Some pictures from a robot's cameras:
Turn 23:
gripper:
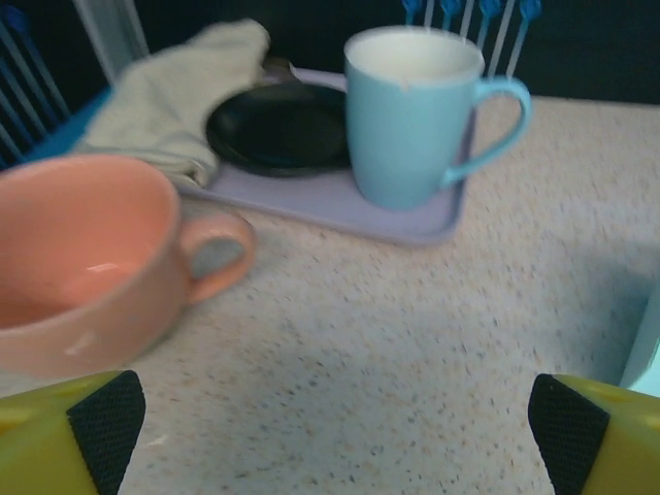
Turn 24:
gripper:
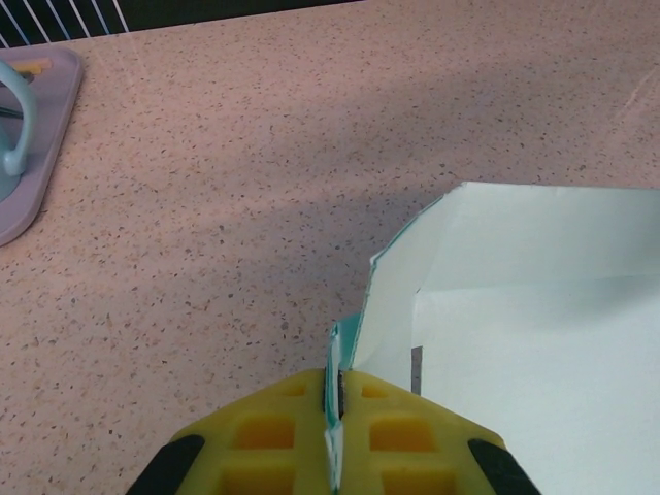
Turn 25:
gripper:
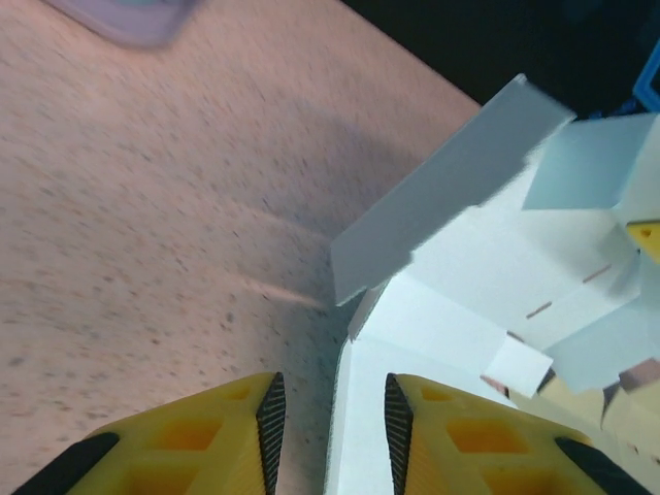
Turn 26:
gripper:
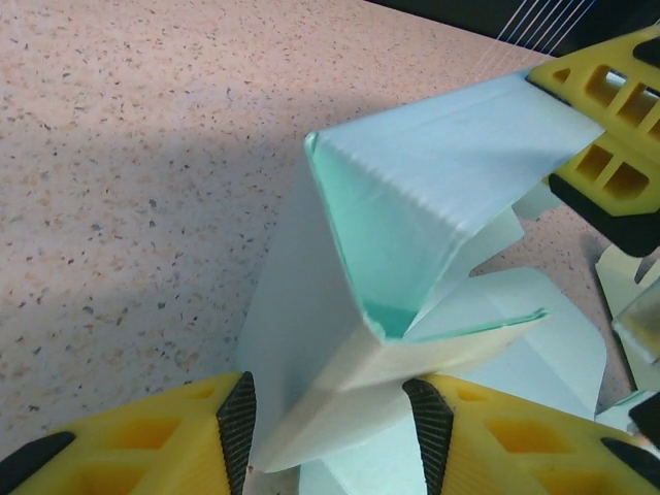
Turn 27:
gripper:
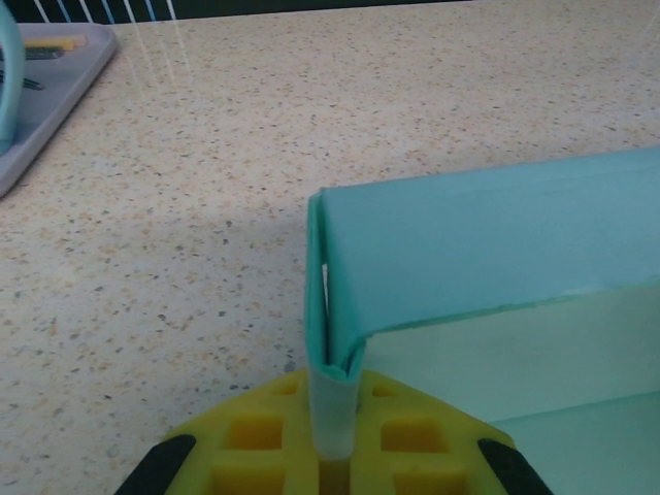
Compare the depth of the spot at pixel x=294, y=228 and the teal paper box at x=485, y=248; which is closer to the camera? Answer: The teal paper box at x=485, y=248
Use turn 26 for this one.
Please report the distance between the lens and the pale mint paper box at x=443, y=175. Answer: 7.8 cm
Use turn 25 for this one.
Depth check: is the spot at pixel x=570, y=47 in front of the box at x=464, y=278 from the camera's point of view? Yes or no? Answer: No
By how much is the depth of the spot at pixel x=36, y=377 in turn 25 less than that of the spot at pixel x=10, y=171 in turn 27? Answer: 5.3 cm
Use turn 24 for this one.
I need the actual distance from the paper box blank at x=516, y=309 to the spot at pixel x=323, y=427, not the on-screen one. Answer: 10.2 cm
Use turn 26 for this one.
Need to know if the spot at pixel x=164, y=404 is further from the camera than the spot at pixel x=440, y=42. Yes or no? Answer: No
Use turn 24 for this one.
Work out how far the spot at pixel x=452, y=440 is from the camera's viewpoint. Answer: 6.1 cm
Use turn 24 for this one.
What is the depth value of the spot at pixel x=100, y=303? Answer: 24.1 cm
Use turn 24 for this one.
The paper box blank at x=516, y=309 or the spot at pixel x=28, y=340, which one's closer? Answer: The paper box blank at x=516, y=309
